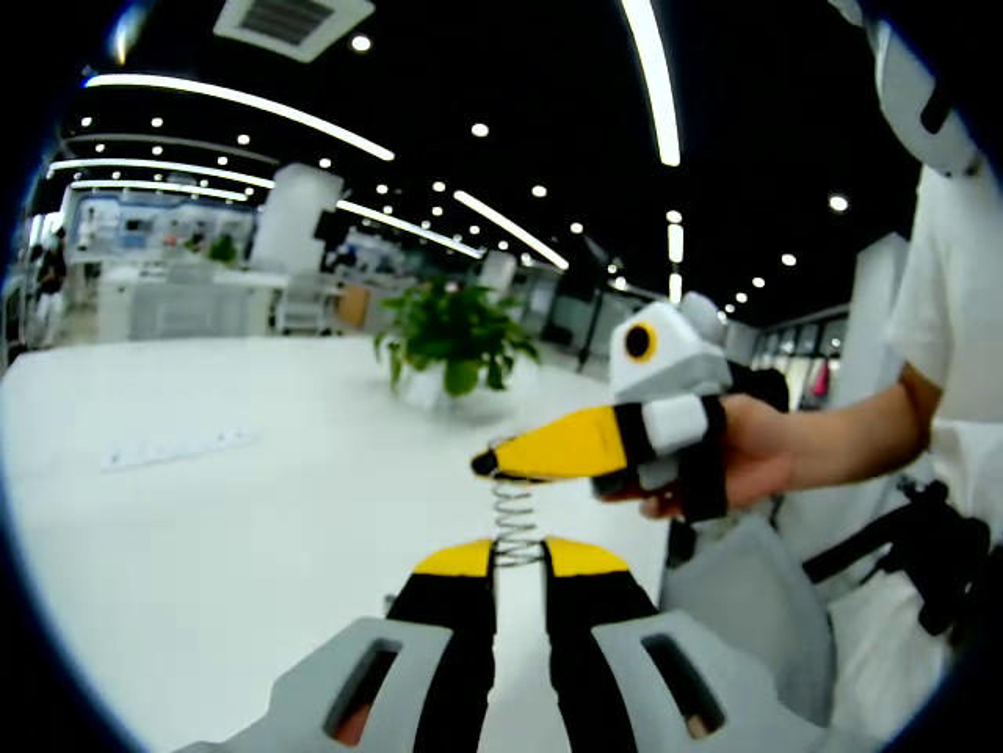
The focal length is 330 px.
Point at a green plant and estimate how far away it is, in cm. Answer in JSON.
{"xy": [464, 330], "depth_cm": 66.0}
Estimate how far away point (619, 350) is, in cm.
22.3
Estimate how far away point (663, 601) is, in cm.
33.1
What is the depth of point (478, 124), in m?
2.355
